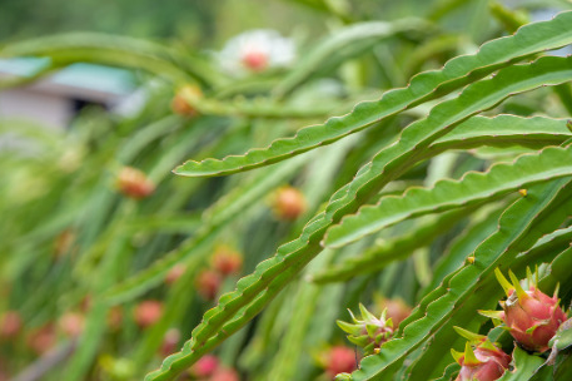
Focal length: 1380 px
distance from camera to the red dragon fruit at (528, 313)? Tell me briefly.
1.57 m.
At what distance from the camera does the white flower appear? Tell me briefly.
3.47 m from the camera.
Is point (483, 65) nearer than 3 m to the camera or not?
yep
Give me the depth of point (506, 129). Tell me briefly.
It's roughly 1.65 m from the lens.
